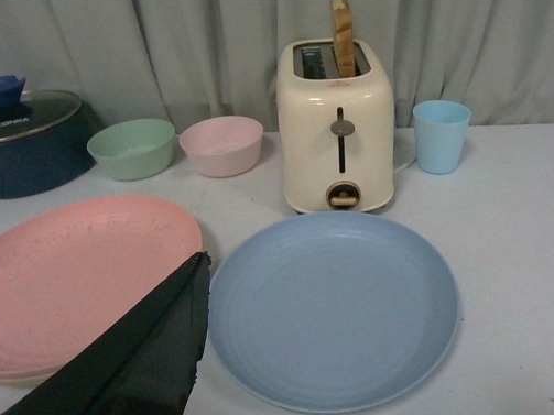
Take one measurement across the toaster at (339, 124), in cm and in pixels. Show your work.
Physical span ≈ 12.6 cm
Opposite edges: (279, 126), (394, 124)
Span in pixels = √((394 − 279)² + (126 − 124)²) = 115 px
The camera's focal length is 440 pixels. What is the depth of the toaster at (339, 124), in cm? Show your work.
Depth = focal length × physical span ÷ span in pixels = 440 × 12.6 ÷ 115 = 48.2 cm
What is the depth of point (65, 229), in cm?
50.5
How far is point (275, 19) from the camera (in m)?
0.621
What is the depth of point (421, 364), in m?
0.347
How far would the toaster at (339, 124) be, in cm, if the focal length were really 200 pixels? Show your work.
Depth = focal length × physical span ÷ span in pixels = 200 × 12.6 ÷ 115 = 21.9 cm
